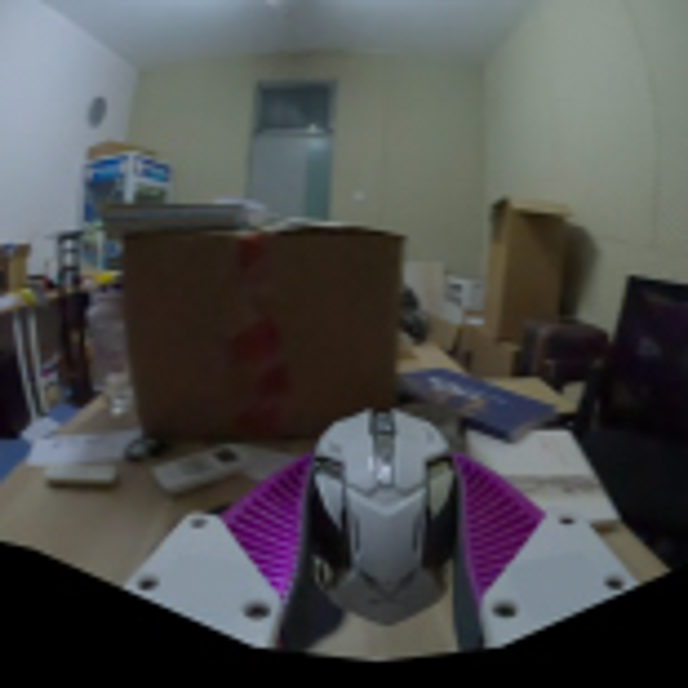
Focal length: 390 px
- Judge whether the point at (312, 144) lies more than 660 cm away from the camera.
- No
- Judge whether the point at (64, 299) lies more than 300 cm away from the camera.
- No
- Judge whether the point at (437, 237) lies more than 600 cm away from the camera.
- No
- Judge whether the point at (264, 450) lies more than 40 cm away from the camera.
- Yes
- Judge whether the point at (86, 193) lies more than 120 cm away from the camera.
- Yes
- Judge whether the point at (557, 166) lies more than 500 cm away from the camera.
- No
